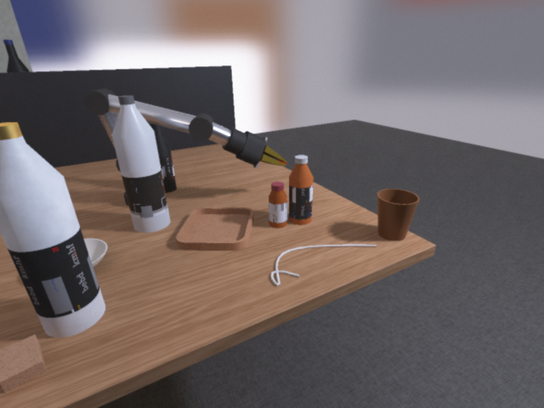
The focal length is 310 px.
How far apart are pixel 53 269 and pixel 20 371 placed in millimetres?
131

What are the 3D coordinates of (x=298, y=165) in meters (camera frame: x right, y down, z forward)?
(0.063, -0.090, 0.726)

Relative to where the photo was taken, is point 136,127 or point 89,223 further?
point 89,223

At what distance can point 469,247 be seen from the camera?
2.115 m

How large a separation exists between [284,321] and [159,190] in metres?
0.427

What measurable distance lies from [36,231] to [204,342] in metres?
0.270

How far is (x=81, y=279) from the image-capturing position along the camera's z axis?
46.1cm

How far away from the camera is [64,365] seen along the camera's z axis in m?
0.427

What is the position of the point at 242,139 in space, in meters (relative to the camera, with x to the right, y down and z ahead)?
(-0.076, -0.167, 0.809)

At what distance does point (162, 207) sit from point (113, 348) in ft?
1.208

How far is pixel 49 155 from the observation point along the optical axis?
48.03 inches

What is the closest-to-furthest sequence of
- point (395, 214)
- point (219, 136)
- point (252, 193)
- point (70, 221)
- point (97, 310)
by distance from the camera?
1. point (70, 221)
2. point (97, 310)
3. point (395, 214)
4. point (219, 136)
5. point (252, 193)

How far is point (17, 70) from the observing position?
4.200ft

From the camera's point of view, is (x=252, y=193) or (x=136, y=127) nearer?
(x=136, y=127)

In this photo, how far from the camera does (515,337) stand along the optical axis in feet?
4.733

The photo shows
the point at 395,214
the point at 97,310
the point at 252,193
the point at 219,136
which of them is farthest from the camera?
the point at 252,193

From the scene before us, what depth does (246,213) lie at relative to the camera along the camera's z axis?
0.825 m

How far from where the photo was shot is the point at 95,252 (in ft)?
2.178

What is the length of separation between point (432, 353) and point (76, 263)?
4.834ft

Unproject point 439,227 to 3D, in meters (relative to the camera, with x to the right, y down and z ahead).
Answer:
(1.284, 0.179, 2.374)

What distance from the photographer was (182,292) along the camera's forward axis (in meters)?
0.557

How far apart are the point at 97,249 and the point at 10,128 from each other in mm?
352

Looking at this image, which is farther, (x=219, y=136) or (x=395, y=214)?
(x=219, y=136)
